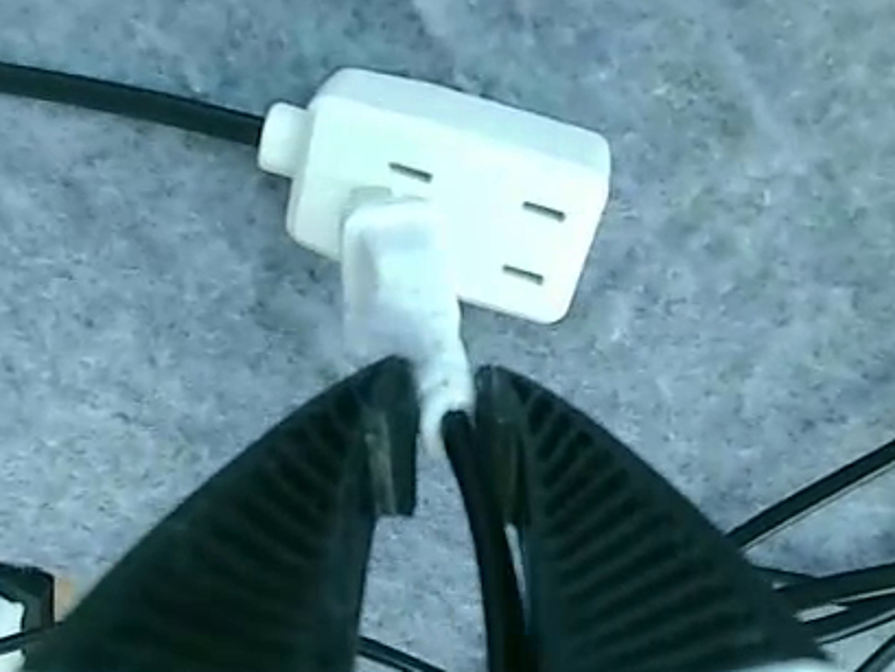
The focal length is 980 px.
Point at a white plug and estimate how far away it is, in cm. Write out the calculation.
Position in the image: (513, 180)
Endpoints: (263, 138), (593, 234)
Size in pixels = sqrt((593 - 263)^2 + (234 - 138)^2) = 344 px
True size: about 5.8 cm
Depth = focal length * true size / size in pixels = 980 * 5.8 / 344 = 16.5 cm
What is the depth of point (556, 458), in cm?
11.0
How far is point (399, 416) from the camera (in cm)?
11.7
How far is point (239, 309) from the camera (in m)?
0.186
